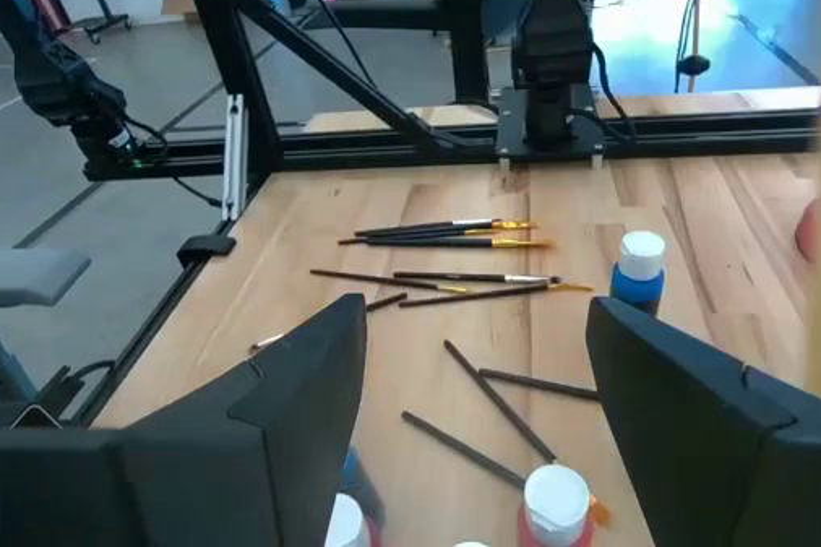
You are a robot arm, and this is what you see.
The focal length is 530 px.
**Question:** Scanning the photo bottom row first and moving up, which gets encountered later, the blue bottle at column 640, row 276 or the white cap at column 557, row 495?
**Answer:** the blue bottle

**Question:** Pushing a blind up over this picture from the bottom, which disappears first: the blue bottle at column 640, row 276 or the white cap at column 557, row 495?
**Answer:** the white cap

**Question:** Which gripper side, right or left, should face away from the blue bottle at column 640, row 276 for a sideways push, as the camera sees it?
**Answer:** left

